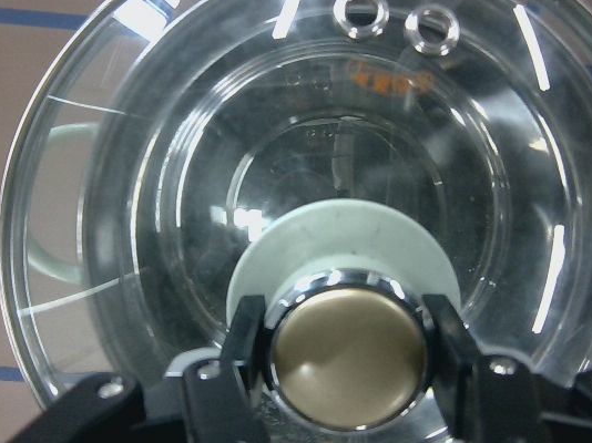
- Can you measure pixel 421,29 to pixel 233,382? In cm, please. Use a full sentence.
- Measured point to point, pixel 421,29 and pixel 233,382 are 15.4 cm apart.
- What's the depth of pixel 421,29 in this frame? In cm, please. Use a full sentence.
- From where the picture was taken, pixel 421,29 is about 19.9 cm away.
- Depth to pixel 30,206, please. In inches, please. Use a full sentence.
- Pixel 30,206 sits 7.7 in from the camera.
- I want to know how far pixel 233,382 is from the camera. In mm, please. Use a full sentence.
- The distance from the camera to pixel 233,382 is 109 mm.
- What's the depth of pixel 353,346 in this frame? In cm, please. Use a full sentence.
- Pixel 353,346 sits 13.6 cm from the camera.
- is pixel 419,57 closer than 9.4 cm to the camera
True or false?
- false
